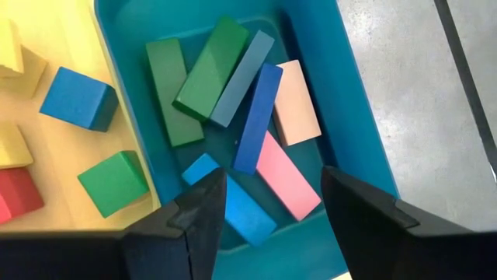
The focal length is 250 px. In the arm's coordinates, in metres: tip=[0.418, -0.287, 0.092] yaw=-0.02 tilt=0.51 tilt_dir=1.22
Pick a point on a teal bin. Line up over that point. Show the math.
Teal bin: pixel (365, 148)
Where the gripper would land: (241, 178)
Offset right in the picture ≈ 0.072 m
Offset up in the picture ≈ 0.019 m
Picture right, in the arm's axes = (cos(yaw), sin(yaw)) = (cos(-0.02), sin(-0.02)) = (1.000, -0.020)
Picture up, in the arm's axes = (-sin(yaw), cos(yaw)) = (0.020, 1.000)
Move = offset right × picture right + offset up × picture up = 0.072 × (1.000, -0.020) + 0.019 × (0.020, 1.000) = (0.072, 0.018) m
New position = tip + move = (0.418, -0.287) + (0.072, 0.018) = (0.490, -0.269) m
Distance to move = √(0.072² + 0.018²) = 0.074 m
Lined up to begin with (within 0.02 m)? 0.074 ≥ 0.02, so no
